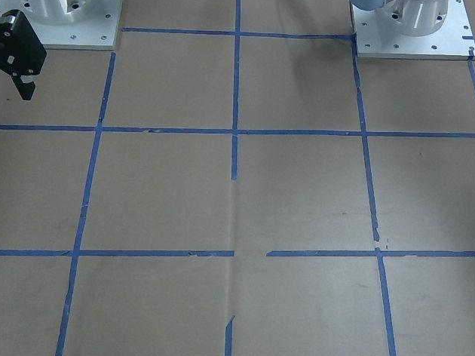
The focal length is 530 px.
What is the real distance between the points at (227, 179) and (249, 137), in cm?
9.4
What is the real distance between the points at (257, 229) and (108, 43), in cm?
49.7
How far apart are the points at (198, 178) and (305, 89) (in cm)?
28.4
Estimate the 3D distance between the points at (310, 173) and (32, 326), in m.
0.51
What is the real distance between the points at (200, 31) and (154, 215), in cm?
42.6
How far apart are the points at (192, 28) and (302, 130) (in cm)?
33.7
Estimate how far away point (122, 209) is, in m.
0.89
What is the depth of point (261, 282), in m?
0.83
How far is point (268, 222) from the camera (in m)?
0.88
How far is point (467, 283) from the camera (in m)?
0.85
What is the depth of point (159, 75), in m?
1.03
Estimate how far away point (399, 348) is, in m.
0.79
